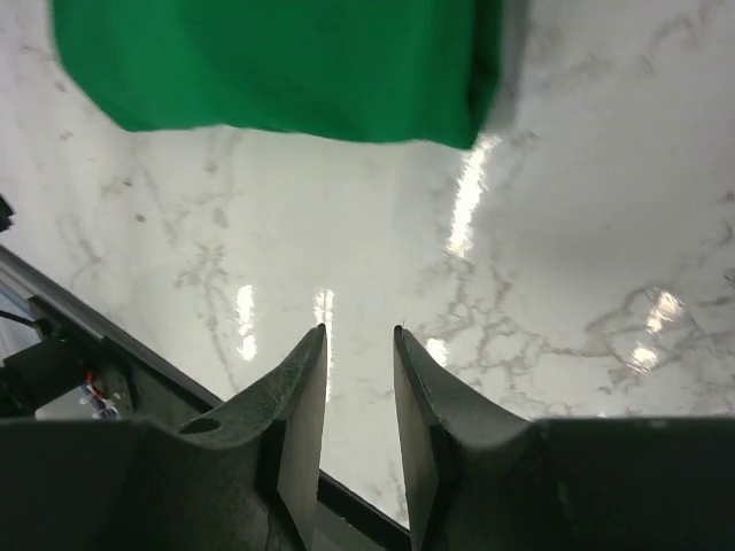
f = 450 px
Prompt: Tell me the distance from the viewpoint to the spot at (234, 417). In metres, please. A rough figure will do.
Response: 0.08

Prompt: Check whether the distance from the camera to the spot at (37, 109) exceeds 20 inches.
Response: no

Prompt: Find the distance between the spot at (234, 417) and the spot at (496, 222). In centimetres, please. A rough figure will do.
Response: 13

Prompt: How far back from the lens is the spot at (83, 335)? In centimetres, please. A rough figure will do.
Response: 48

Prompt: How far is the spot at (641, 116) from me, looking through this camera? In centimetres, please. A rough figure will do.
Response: 13

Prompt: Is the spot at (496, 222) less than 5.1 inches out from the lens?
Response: no

